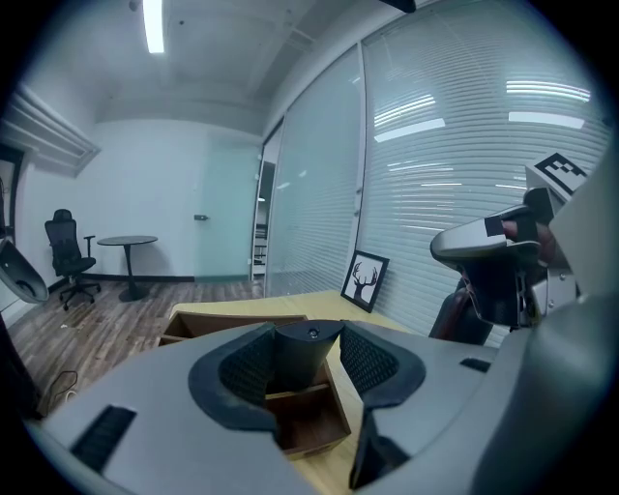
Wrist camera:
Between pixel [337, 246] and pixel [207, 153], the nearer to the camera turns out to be pixel [337, 246].
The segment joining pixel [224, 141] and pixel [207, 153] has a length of 0.33 metres.
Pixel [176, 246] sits 1.72 metres from the camera.
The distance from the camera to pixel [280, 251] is 1.28 metres.
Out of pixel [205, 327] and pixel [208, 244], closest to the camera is pixel [205, 327].
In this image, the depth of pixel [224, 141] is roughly 1.81 metres.
